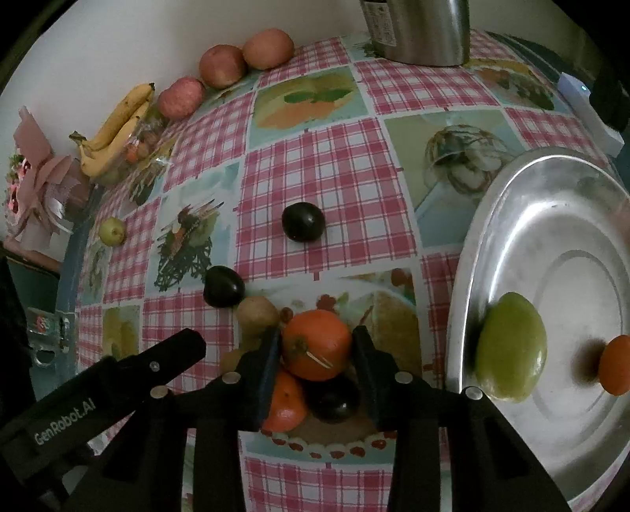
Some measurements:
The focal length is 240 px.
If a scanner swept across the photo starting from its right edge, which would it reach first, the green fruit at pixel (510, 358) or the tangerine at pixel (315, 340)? the green fruit
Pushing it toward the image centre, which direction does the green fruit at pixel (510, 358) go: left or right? left
